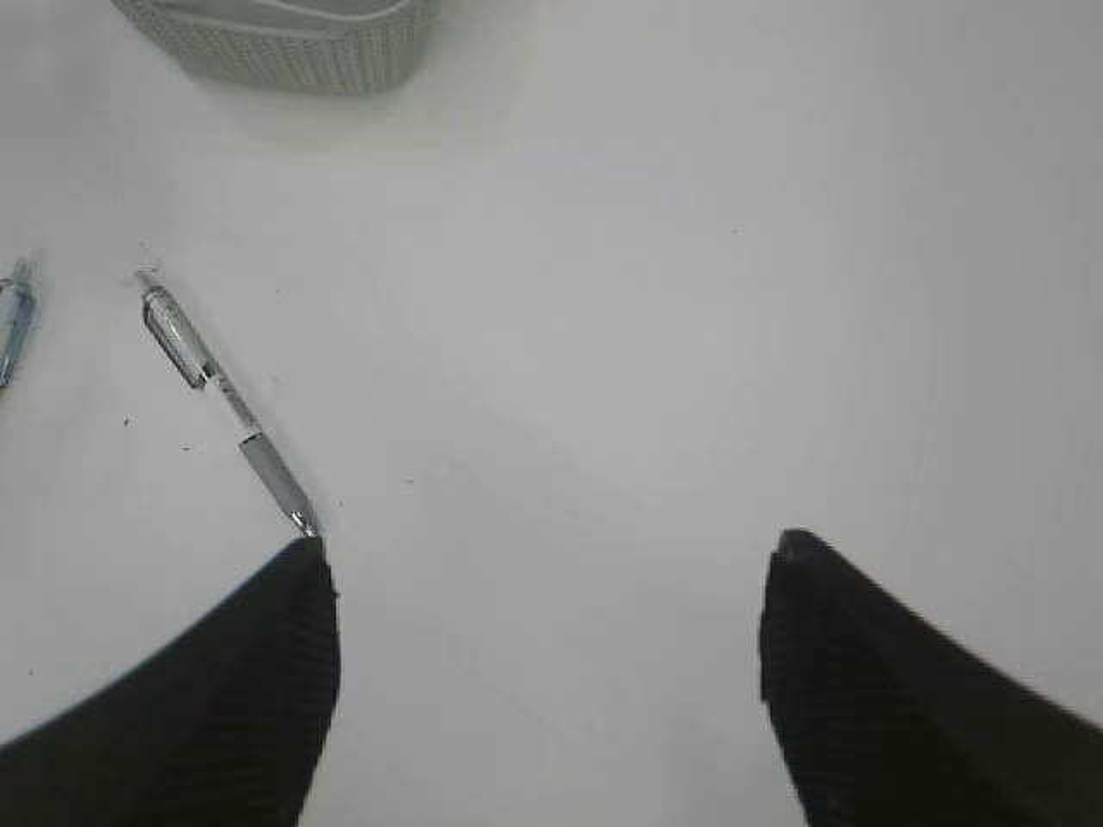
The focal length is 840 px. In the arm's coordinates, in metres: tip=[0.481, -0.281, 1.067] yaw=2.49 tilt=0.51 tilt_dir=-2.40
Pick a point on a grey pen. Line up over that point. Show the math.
Grey pen: at (162, 314)
Spot straight below the gripper: (477, 478)
Gap right in the picture ≈ -0.143 m
Gap up in the picture ≈ 0.077 m
Picture right, in the arm's axes = (cos(yaw), sin(yaw)) = (cos(2.49), sin(2.49)) = (-0.795, 0.606)
Picture up, in the arm's axes = (-sin(yaw), cos(yaw)) = (-0.606, -0.795)
Move = gap right × picture right + gap up × picture up = -0.143 × (-0.795, 0.606) + 0.077 × (-0.606, -0.795) = (0.067, -0.148) m
Goal = tip + move = (0.481, -0.281) + (0.067, -0.148) = (0.548, -0.429) m
Length of the move = √(0.067² + (-0.148)²) = 0.162 m
Lined up before the move (within 0.02 m)? 0.162 ≥ 0.02, so no
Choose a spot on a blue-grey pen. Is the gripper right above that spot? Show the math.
Blue-grey pen: at (18, 302)
Spot straight below the gripper: (477, 478)
Gap right in the picture ≈ -0.209 m
Gap up in the picture ≈ 0.082 m
Picture right, in the arm's axes = (cos(yaw), sin(yaw)) = (cos(2.49), sin(2.49)) = (-0.795, 0.606)
Picture up, in the arm's axes = (-sin(yaw), cos(yaw)) = (-0.606, -0.795)
Move = gap right × picture right + gap up × picture up = -0.209 × (-0.795, 0.606) + 0.082 × (-0.606, -0.795) = (0.116, -0.192) m
Goal = tip + move = (0.481, -0.281) + (0.116, -0.192) = (0.597, -0.473) m
Length of the move = √(0.116² + (-0.192)²) = 0.224 m
Lined up (within 0.02 m)? 0.224 ≥ 0.02, so no
